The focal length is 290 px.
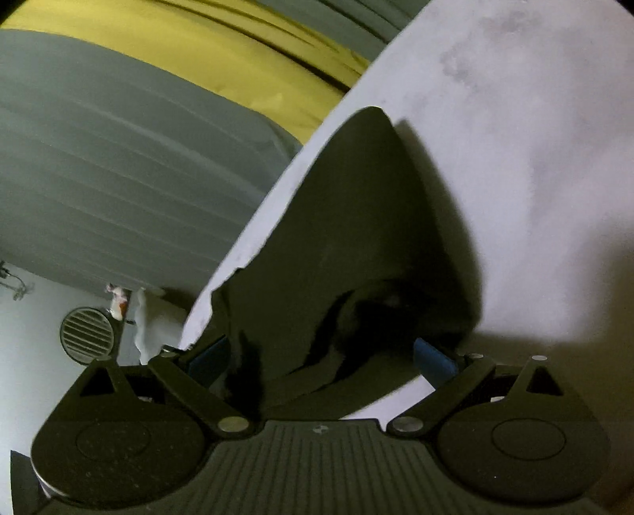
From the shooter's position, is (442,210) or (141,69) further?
(141,69)

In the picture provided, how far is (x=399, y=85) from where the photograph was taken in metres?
0.27

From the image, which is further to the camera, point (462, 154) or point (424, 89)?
point (424, 89)

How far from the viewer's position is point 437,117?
20.5 cm

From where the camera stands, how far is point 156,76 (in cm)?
76.0

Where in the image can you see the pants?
(356, 221)

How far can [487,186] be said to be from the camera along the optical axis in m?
0.15

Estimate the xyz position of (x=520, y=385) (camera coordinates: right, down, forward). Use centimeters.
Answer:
(5.4, 3.2, 6.3)

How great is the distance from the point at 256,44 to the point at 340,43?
30.0cm

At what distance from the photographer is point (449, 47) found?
0.20 metres

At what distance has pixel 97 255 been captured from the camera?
4.724 feet

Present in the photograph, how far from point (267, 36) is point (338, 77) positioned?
29.6cm

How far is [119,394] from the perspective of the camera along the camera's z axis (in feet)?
0.19

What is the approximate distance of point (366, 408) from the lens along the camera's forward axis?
0.16m

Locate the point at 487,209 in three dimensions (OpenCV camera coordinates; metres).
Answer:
(0.094, -0.035, 0.148)

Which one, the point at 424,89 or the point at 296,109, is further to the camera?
the point at 296,109

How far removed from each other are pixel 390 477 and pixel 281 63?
107.4 cm

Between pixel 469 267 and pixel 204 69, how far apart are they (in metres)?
1.06
